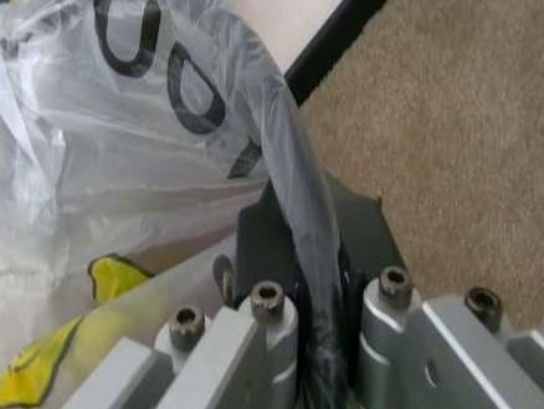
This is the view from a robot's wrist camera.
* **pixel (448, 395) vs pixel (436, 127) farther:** Pixel (436, 127).
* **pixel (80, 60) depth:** 14.8 cm.
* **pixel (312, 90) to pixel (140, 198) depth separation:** 40.4 cm.
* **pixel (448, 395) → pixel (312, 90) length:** 51.0 cm.
